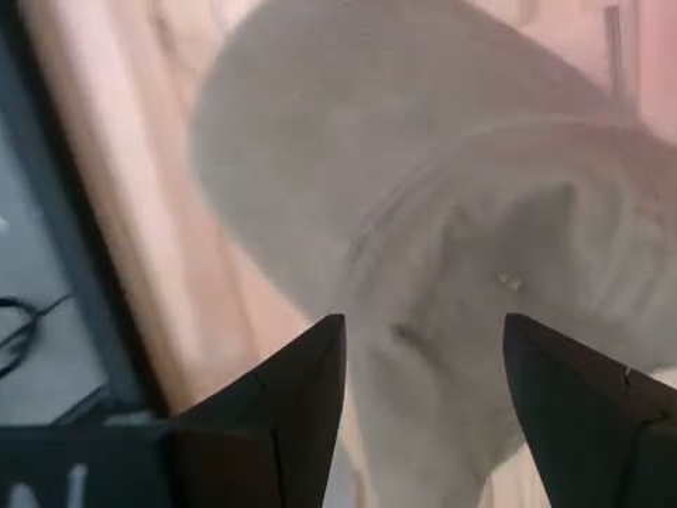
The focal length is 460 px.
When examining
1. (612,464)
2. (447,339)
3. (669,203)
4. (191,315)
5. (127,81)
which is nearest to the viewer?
(612,464)

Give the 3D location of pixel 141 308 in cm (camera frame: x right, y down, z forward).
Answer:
(-10.5, 2.9, 25.7)

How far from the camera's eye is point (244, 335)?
0.793 feet

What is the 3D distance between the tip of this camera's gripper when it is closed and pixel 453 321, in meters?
0.08

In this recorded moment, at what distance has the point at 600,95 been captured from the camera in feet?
0.52

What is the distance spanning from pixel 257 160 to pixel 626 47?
0.483 feet

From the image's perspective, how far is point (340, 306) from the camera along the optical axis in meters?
0.20

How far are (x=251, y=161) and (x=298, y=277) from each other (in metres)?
0.05

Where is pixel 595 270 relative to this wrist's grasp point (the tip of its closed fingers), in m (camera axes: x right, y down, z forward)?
(0.074, -0.014, 0.053)

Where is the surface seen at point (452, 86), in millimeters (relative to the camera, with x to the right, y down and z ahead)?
(41, -61, 163)

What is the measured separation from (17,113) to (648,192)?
0.884 ft

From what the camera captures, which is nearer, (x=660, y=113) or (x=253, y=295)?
(x=660, y=113)

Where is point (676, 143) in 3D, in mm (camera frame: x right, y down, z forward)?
(122, -40, 153)

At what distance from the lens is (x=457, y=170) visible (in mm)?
165

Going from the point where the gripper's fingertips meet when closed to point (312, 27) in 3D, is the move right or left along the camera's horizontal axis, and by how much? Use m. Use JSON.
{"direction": "left", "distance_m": 0.031}

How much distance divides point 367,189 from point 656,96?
111 mm

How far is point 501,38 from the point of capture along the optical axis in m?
0.16

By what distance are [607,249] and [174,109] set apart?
0.19m

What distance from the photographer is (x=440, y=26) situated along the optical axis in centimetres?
16.2

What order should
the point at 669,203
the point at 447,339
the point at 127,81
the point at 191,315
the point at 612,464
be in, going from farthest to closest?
1. the point at 191,315
2. the point at 127,81
3. the point at 447,339
4. the point at 669,203
5. the point at 612,464

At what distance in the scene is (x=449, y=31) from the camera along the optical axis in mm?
161

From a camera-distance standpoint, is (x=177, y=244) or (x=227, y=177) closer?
(x=227, y=177)

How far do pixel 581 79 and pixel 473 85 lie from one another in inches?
1.58

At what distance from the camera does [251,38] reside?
182mm

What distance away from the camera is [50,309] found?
10.91 inches

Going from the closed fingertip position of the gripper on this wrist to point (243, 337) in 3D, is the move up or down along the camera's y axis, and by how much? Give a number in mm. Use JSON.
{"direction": "down", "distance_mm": 23}
